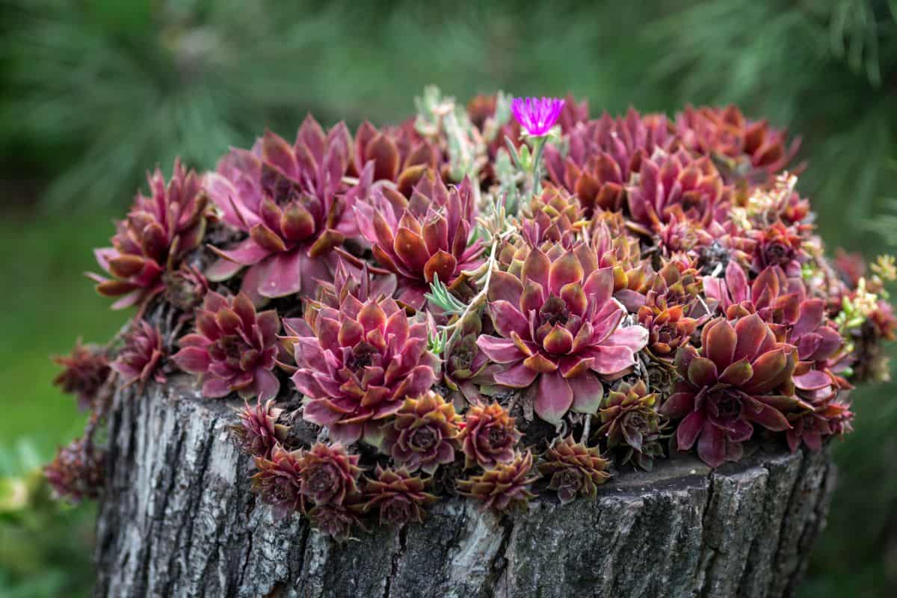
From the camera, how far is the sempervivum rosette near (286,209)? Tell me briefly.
About 60.6 cm from the camera.
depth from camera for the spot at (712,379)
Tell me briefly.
Roughly 57.2 cm.
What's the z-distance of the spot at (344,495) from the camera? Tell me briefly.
Roughly 54.2 cm.
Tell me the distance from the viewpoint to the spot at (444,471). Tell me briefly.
Close to 55.6 cm.
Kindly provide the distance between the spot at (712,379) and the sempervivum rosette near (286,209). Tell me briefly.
Estimated: 21.1 cm.
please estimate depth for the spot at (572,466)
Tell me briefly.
It's roughly 54.7 cm from the lens.
